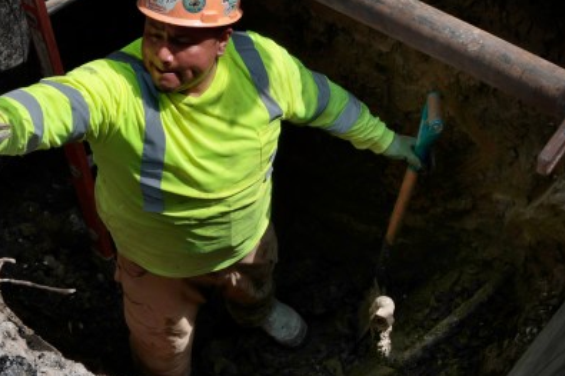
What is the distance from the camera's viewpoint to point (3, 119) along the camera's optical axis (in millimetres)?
2513

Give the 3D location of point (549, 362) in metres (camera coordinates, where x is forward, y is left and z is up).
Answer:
(2.61, -0.78, -0.51)

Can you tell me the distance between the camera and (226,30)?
9.83 ft

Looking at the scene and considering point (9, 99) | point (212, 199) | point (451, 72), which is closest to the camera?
point (9, 99)

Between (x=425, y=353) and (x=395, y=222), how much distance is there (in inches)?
23.6

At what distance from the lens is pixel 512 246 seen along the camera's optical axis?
12.6 feet

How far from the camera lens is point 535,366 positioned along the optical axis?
110 inches

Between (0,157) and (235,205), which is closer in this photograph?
(235,205)

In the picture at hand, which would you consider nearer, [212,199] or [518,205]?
[212,199]

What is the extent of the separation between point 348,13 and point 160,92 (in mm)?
673

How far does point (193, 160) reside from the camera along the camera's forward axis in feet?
10.0

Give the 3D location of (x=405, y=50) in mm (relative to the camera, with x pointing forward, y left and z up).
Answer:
(3846, -524, 585)

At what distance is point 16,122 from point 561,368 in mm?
1650

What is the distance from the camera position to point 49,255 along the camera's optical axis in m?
4.34

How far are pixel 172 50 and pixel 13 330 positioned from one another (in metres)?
1.08

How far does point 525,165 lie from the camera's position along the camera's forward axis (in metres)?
3.68

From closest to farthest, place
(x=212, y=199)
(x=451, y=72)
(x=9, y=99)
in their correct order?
(x=9, y=99), (x=212, y=199), (x=451, y=72)

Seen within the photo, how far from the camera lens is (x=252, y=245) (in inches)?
139

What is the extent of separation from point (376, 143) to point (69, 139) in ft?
4.20

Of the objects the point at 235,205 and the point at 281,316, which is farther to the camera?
the point at 281,316

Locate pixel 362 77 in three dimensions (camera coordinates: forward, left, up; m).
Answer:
(4.06, -0.36, 0.50)

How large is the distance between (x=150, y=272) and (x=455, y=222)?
4.70ft

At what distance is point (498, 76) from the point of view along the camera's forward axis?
8.48 feet
